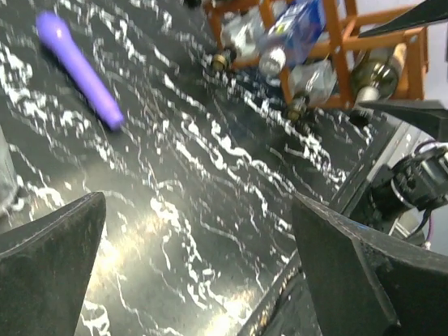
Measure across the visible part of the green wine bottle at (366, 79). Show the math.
Physical span ≈ 7.0 cm
Edge pixels: (351, 75), (395, 89)
Span in pixels = √((395 - 351)² + (89 - 75)²) = 46 px
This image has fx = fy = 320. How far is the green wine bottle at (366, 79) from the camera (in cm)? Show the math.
Distance = focal length × physical span / span in pixels = 320 × 7.0 / 46 = 48.7 cm
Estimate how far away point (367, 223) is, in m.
0.548
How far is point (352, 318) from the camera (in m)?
0.090
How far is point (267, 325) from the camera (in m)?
0.416
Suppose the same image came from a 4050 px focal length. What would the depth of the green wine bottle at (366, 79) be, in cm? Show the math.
Distance = focal length × physical span / span in pixels = 4050 × 7.0 / 46 = 616.3 cm
